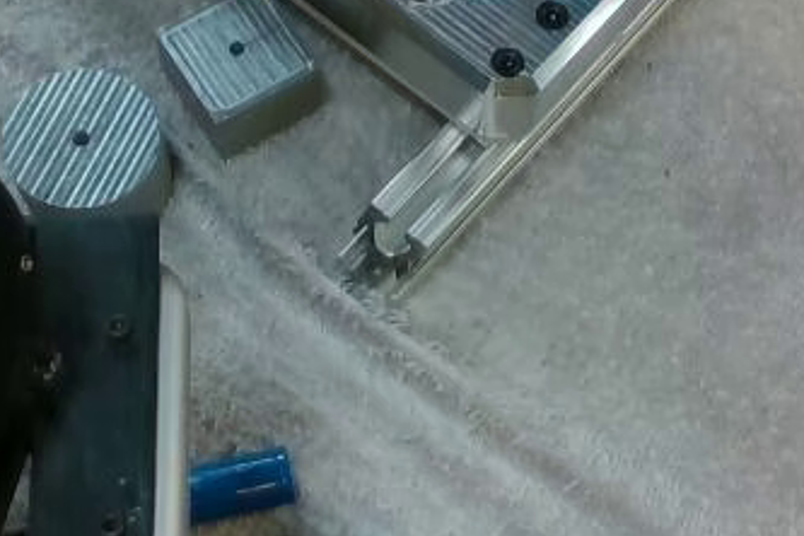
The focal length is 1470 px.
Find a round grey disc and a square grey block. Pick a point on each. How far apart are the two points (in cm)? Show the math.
Round grey disc: at (83, 134), depth: about 46.6 cm
Square grey block: at (240, 66), depth: about 47.8 cm
Offset across the image: about 5.3 cm
Depth offset = 47.8 - 46.6 = 1.2 cm
Straight-line distance = sqrt(offset across the image^2 + depth offset^2) = sqrt(5.3^2 + 1.2^2) = 5.4 cm
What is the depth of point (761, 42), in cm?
52.5
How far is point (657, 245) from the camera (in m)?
0.50
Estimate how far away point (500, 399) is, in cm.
47.4
